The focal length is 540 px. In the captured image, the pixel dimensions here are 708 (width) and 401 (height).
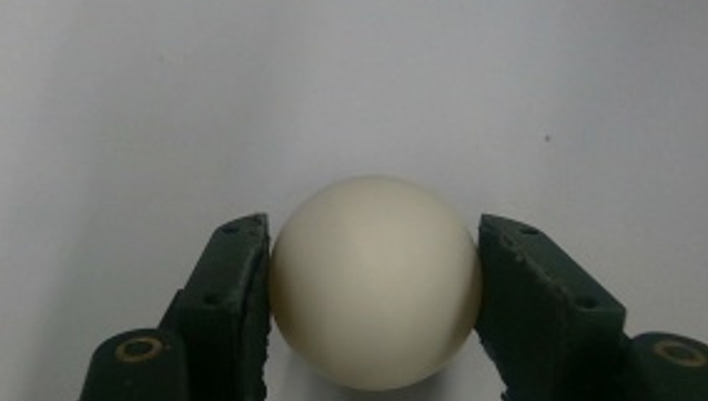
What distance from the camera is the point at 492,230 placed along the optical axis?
0.293 feet

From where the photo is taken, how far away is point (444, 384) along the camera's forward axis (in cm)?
12.3

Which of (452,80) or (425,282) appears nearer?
(425,282)

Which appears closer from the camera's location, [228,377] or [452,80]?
[228,377]

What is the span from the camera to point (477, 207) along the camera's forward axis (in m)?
0.135

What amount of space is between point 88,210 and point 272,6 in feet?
0.244

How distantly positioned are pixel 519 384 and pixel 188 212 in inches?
3.61

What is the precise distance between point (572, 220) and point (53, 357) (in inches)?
5.14

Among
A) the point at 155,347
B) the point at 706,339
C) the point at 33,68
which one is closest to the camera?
the point at 155,347

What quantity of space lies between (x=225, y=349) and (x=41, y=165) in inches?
4.08

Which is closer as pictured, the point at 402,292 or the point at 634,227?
the point at 402,292

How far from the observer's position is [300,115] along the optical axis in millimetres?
142

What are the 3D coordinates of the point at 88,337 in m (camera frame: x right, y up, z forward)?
(-0.065, -0.034, 0.128)

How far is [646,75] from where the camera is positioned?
0.468 ft

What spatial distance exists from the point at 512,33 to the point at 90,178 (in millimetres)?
117

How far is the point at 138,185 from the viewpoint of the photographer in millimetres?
138

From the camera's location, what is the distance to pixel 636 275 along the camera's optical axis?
129 millimetres

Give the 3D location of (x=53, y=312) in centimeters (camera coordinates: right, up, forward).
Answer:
(-7.5, -2.8, 13.0)

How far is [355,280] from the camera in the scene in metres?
0.077

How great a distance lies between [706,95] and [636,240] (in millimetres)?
43

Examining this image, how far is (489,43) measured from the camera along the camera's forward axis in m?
0.146

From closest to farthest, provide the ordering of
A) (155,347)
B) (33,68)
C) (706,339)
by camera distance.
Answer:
(155,347)
(706,339)
(33,68)

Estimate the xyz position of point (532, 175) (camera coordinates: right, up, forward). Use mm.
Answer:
(44, 6, 136)
